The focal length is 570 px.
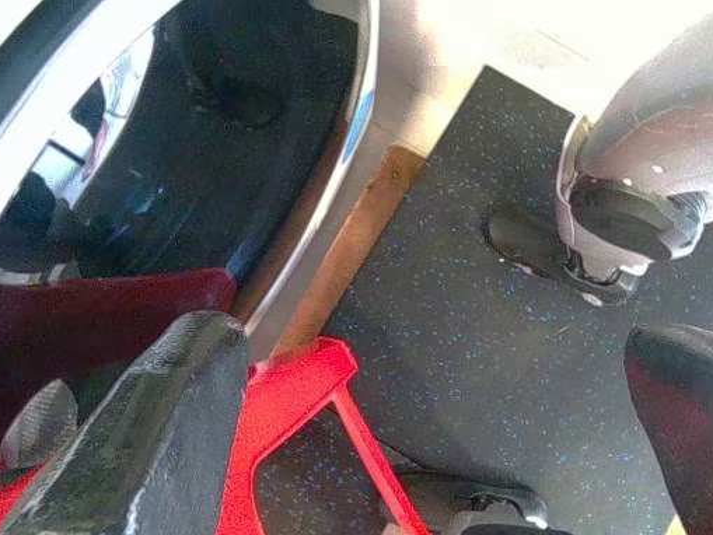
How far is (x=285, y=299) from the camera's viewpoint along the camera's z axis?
0.770 m

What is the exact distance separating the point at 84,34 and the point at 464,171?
0.551 m

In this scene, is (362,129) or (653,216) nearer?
(653,216)

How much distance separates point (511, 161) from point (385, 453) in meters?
0.391

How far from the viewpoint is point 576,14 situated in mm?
625

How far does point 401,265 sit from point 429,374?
137 mm

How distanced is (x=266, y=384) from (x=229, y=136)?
0.927 feet

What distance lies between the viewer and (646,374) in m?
0.094

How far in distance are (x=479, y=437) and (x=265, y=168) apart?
395mm

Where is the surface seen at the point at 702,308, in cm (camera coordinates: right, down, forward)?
(41.7, 5.0, 66.5)

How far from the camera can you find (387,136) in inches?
35.65

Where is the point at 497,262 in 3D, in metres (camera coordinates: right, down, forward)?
(0.173, -0.006, 0.692)

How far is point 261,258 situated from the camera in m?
0.645

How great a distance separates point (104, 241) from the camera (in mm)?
550

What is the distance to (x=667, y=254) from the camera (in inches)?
13.19

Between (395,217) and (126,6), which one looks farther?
(395,217)

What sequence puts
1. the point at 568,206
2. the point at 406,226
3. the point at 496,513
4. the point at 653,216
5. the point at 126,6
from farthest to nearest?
1. the point at 406,226
2. the point at 496,513
3. the point at 568,206
4. the point at 653,216
5. the point at 126,6

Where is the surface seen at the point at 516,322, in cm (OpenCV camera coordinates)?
(19.3, 6.7, 68.0)

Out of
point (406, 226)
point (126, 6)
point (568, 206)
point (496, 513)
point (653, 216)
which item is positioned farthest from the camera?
point (406, 226)

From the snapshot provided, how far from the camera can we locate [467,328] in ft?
2.242

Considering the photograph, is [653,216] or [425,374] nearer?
[653,216]

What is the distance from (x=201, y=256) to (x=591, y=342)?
18.21 inches

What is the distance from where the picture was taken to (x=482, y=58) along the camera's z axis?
0.760 m
